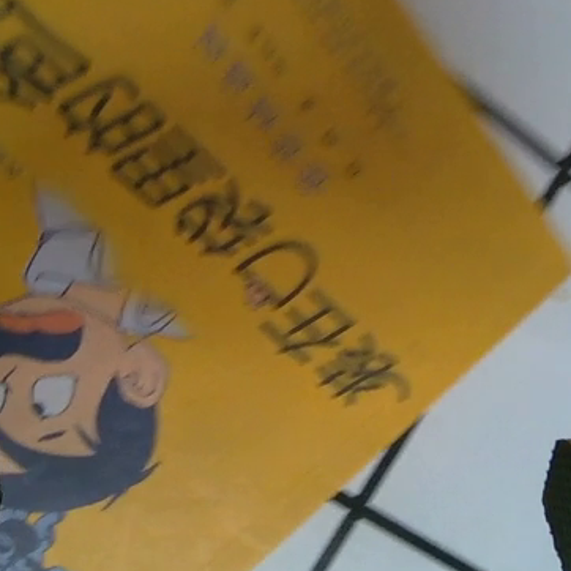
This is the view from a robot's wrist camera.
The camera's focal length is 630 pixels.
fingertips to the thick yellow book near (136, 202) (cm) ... 5.8
